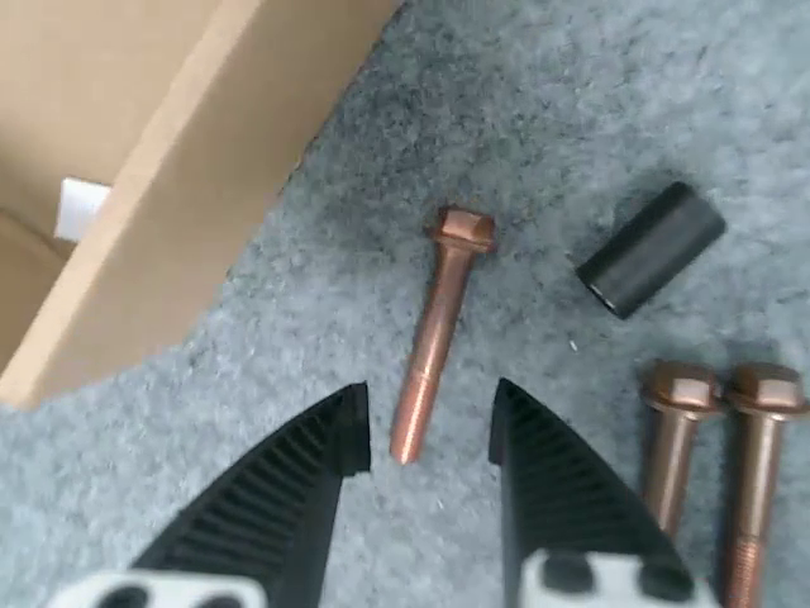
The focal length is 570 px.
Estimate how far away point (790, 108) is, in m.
0.147
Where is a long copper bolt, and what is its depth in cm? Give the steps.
Position in the image: (437, 333)
Opposite edges: (403, 464), (470, 212)
Size in the image = sqrt((470 - 403)**2 + (464 - 212)**2) = 261 px
Actual size ~ 7.5 cm
Distance = focal length * actual size / size in the image = 570 * 7.5 / 261 = 16.4 cm
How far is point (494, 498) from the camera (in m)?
0.172
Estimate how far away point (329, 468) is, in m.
0.110
